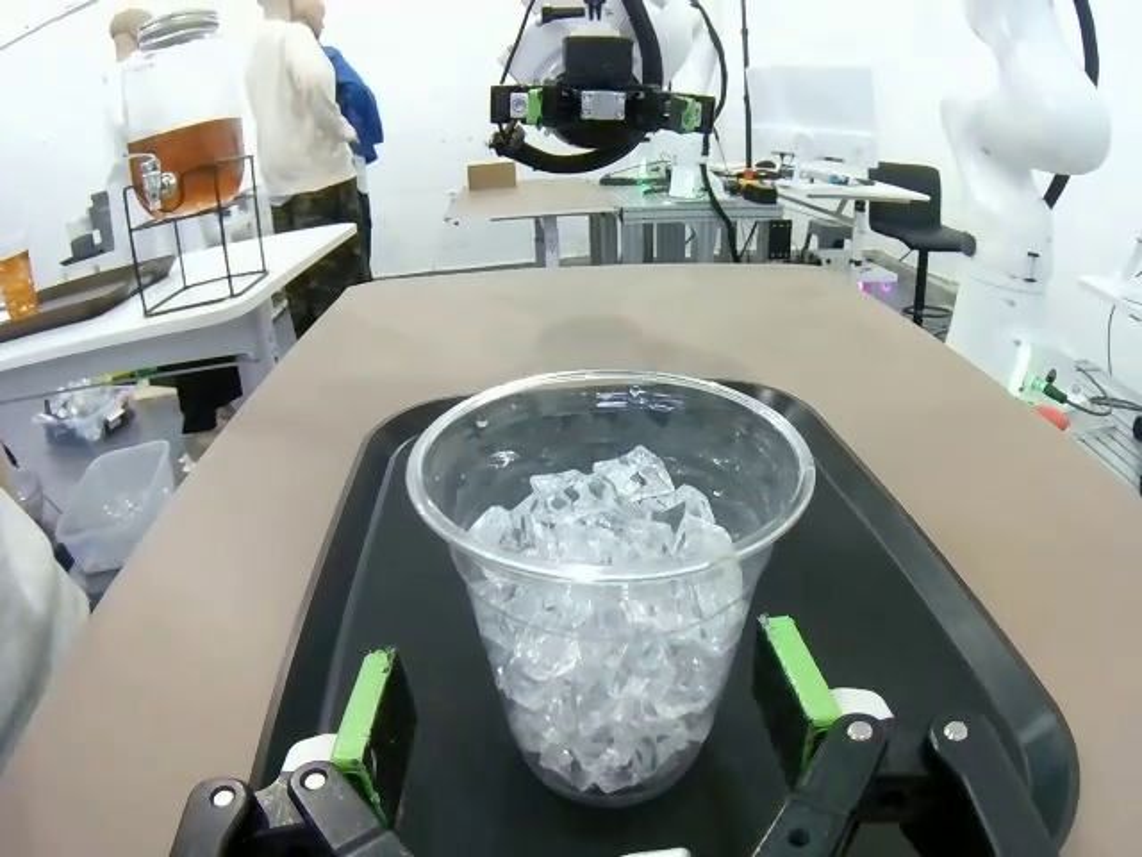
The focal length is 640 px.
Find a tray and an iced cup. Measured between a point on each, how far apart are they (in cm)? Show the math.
Tray: pixel (889, 620), depth ≈ 23.9 cm
Iced cup: pixel (612, 652), depth ≈ 13.2 cm
Gap in the image plane ≈ 12.1 cm
Depth gap = 23.9 - 13.2 = 10.7 cm
Distance = √(gap in the image plane² + depth gap²) = √(12.1² + 10.7²) = 16.2 cm
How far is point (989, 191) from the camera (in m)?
0.568
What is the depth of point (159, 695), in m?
0.206
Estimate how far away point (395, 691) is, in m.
0.135
